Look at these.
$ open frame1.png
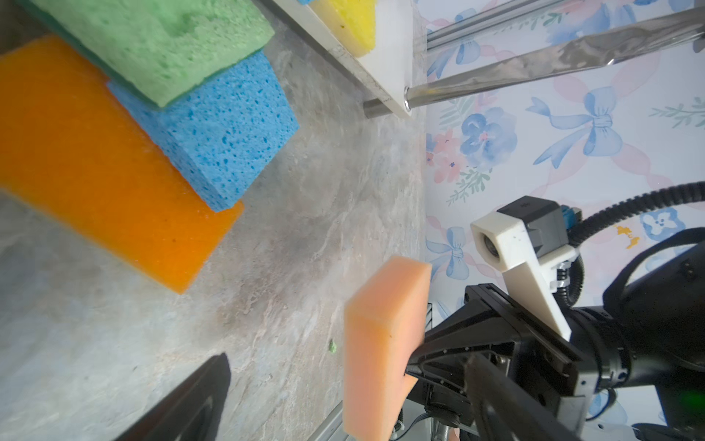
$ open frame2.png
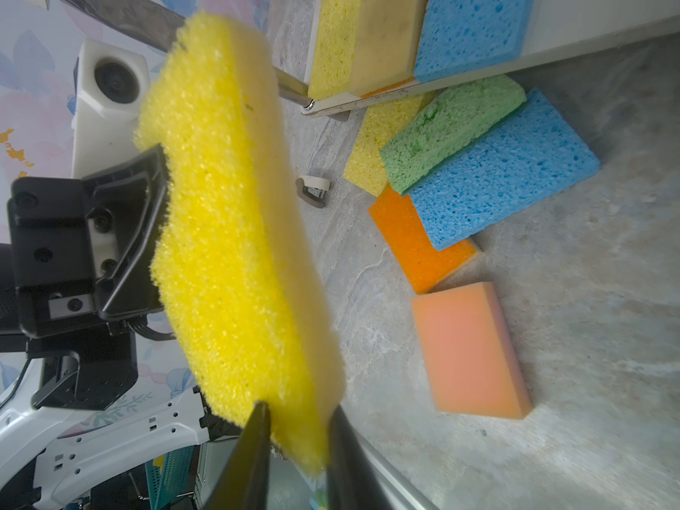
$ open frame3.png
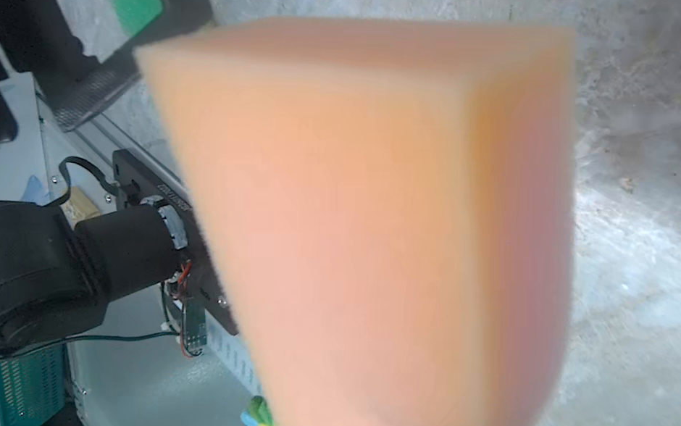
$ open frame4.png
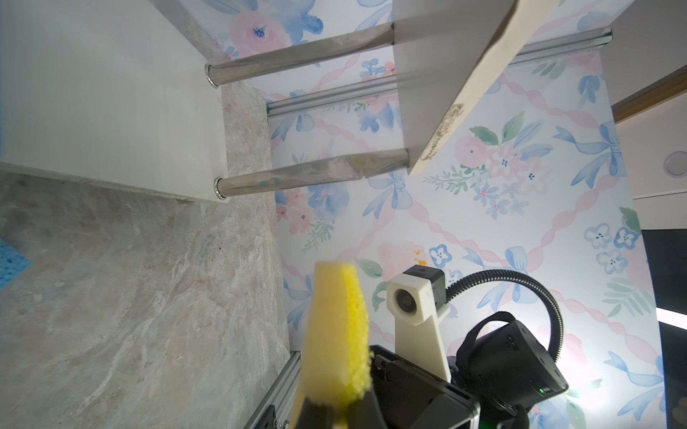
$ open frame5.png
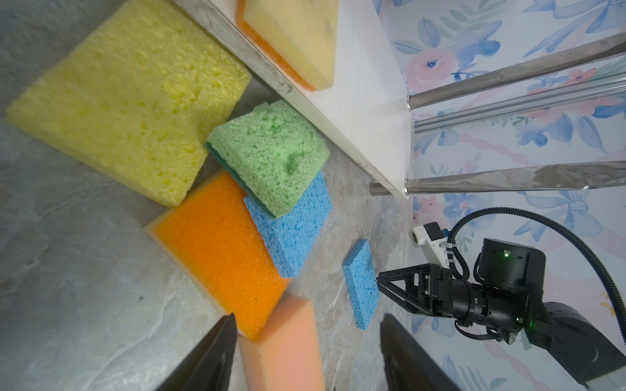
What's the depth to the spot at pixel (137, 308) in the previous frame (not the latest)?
27.7 centimetres
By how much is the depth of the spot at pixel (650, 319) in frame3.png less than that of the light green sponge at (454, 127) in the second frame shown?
9.7 centimetres
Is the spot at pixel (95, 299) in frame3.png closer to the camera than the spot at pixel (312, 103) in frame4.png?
Yes
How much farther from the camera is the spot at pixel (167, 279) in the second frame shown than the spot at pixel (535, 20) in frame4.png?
2.8 centimetres
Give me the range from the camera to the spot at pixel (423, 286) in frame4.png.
18.5 centimetres
